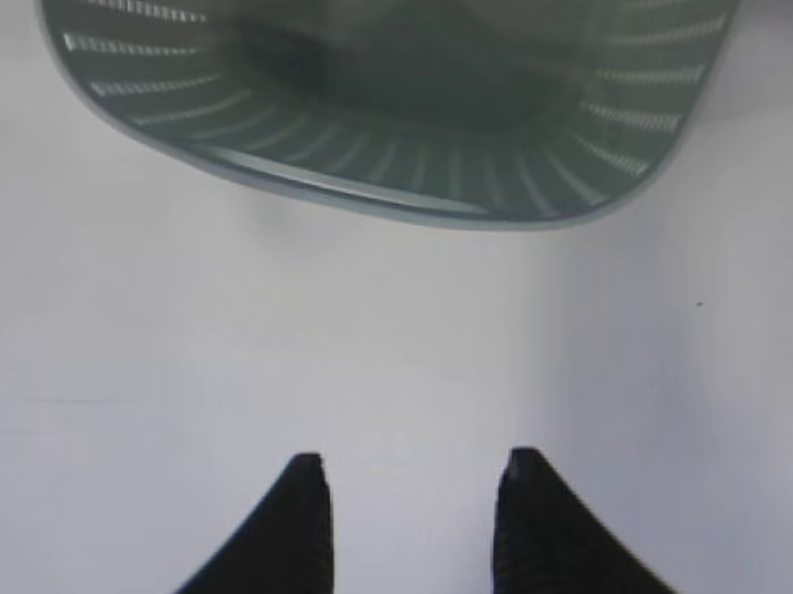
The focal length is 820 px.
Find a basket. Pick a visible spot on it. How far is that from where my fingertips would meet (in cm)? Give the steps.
Where the fingertips would meet: pixel (407, 474), depth: about 12.1 cm
Basket: pixel (377, 164), depth: about 22.9 cm
Forward = object depth - fingertip depth = 22.9 - 12.1 = 10.8 cm
Right of the fingertips: about -0.9 cm
Down from the fingertips: about -6.4 cm
Distance = sqrt(forward^2 + right^2 + down^2) = sqrt(10.8^2 + (-0.9)^2 + (-6.4)^2) = 12.6 cm
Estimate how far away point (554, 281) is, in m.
0.277
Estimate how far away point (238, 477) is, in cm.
29.6
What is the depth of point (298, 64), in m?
0.268
